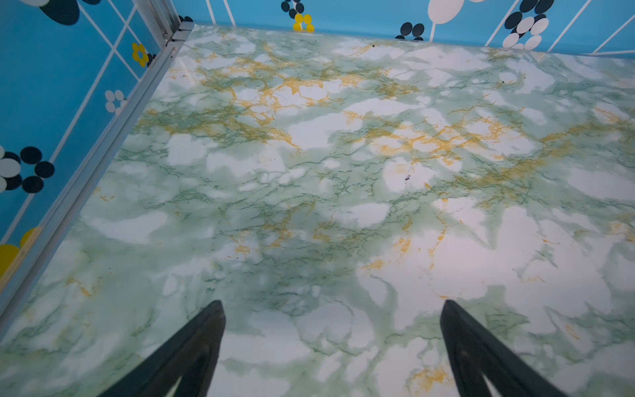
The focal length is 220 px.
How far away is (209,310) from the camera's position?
0.086 meters

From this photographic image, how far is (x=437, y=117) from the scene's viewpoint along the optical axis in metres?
0.291

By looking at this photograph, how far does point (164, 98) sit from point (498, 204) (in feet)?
1.352

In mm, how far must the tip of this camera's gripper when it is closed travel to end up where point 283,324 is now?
104

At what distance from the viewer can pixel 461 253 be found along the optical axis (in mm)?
209

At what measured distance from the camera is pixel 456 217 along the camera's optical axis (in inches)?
8.91

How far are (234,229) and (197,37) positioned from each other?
31.1 cm

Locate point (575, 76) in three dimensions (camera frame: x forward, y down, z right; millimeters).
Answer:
(349, -157, 385)

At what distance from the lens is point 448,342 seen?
0.297 ft

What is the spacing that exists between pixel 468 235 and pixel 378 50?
288mm

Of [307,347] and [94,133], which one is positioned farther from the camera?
[94,133]

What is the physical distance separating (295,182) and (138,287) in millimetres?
155

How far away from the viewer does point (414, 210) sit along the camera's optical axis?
0.747 ft

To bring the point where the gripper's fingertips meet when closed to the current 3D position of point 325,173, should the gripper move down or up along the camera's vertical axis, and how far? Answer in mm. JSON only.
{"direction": "up", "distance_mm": 61}

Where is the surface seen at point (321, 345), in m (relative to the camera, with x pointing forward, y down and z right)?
(0.171, 0.117, -0.007)

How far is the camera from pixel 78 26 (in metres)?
0.273

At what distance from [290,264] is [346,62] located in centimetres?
28.2

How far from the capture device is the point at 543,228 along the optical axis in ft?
0.738

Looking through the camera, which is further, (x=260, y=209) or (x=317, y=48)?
(x=317, y=48)

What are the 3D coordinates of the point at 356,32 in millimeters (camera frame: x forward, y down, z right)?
(406, -257, 46)

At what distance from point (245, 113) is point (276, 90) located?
5.5cm

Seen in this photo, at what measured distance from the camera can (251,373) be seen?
0.161 metres

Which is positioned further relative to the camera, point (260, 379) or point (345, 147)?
point (345, 147)

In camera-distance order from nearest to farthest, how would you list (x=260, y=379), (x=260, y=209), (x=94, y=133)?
1. (x=260, y=379)
2. (x=260, y=209)
3. (x=94, y=133)

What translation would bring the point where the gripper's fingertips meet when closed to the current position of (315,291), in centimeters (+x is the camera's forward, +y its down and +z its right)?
(9.4, 3.5, -1.2)

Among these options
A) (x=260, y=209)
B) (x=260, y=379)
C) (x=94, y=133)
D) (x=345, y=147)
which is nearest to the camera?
(x=260, y=379)

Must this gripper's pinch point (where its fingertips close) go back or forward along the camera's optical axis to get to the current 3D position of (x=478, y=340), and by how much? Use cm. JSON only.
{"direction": "back", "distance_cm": 2.2}
